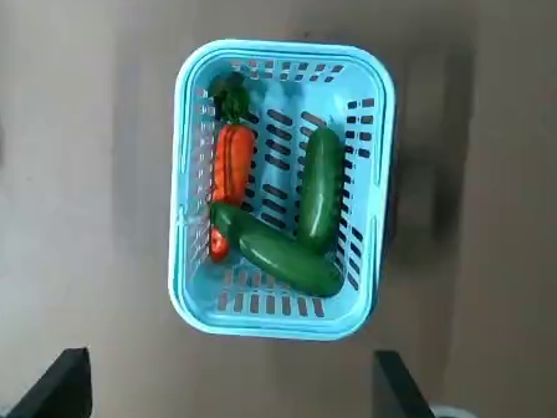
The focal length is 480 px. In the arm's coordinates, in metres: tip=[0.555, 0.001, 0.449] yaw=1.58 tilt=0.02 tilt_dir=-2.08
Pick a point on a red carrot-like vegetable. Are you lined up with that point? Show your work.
Red carrot-like vegetable: at (230, 97)
Spot straight below the gripper: (262, 192)
Gap right in the image ≈ -0.035 m
Gap up in the image ≈ 0.113 m
Image right, in the arm's axes = (cos(yaw), sin(yaw)) = (cos(1.58), sin(1.58)) = (-0.009, 1.000)
Image up, in the arm's axes = (-sin(yaw), cos(yaw)) = (-1.000, -0.009)
Move = gap right × image right + gap up × image up = -0.035 × (-0.009, 1.000) + 0.113 × (-1.000, -0.009) = (-0.113, -0.036) m
Target = tip + move = (0.555, 0.001) + (-0.113, -0.036) = (0.442, -0.035) m
Length of the move = √((-0.113)² + (-0.036)²) = 0.119 m
Lined up (within 0.02 m)? 0.119 ≥ 0.02, so no
